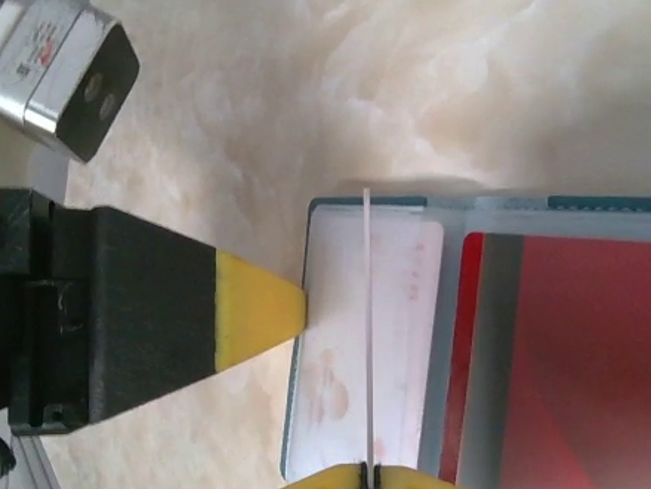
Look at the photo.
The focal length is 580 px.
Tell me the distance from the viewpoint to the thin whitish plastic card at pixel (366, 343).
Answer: roughly 179 millimetres
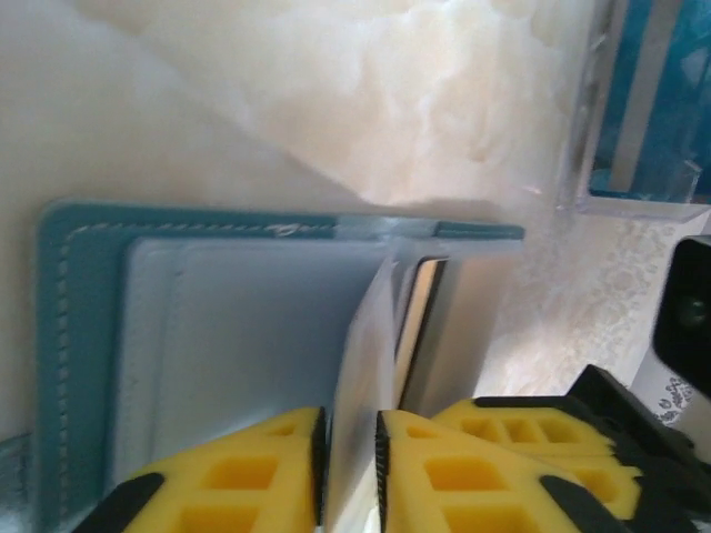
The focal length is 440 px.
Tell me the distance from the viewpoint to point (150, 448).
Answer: roughly 88 millimetres
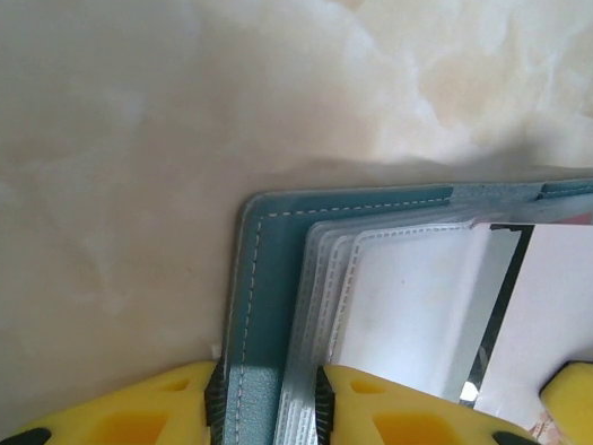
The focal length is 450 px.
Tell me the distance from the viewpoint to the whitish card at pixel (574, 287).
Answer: roughly 120 millimetres
